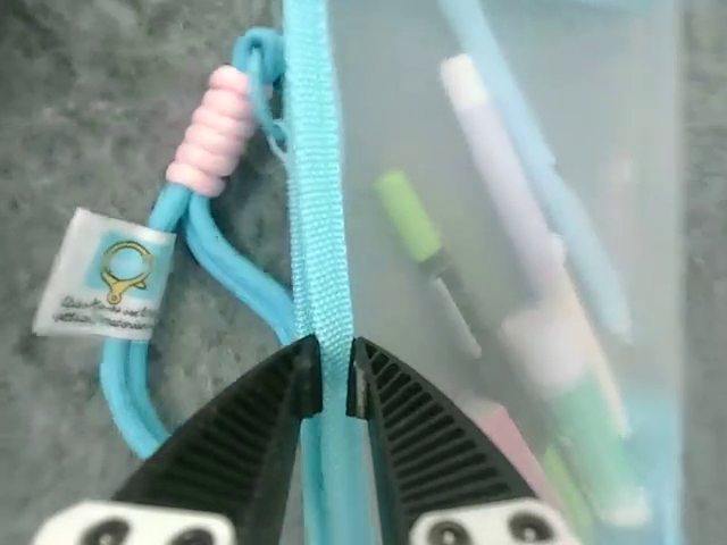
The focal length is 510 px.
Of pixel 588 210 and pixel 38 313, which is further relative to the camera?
pixel 588 210

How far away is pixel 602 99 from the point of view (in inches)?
7.27

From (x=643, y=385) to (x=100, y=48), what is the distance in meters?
0.211

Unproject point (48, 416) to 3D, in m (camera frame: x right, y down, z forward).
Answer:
(-0.088, 0.039, 0.138)

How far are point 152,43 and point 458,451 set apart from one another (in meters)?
0.130

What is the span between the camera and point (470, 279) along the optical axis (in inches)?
6.78

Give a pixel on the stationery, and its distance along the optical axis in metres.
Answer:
(495, 170), 0.173 metres

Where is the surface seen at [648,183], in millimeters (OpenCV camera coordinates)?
(102, -33, 192)

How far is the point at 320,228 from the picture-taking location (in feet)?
0.435

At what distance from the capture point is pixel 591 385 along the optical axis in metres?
0.188

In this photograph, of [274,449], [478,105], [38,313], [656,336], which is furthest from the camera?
[656,336]

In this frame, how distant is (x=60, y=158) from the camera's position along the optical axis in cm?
13.5

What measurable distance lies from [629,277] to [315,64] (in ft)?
0.448

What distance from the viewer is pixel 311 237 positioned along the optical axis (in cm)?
13.2

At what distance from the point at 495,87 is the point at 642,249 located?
82 mm

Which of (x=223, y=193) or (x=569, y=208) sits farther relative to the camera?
(x=569, y=208)

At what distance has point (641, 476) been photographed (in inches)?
7.73

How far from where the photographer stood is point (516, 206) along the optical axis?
17.6 centimetres
